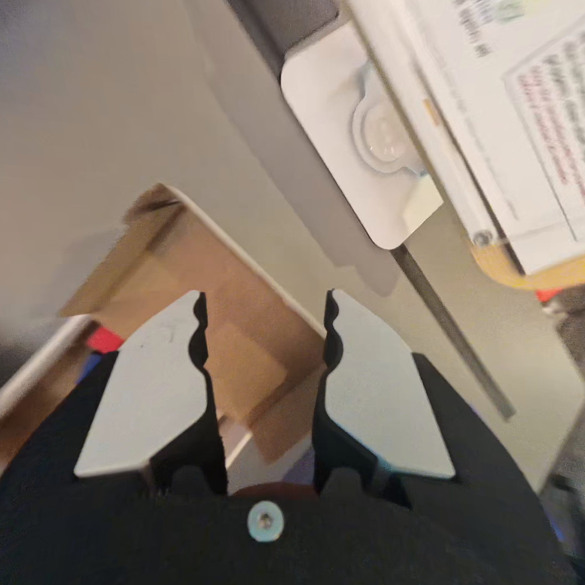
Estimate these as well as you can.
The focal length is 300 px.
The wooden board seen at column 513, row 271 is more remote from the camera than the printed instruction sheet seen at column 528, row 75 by 6cm.
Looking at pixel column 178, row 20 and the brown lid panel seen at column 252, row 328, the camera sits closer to the brown lid panel seen at column 252, row 328.
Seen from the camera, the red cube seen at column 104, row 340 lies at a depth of 21cm.
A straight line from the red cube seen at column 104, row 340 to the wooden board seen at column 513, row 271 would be 33cm long.
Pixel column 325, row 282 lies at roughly 33cm from the camera.
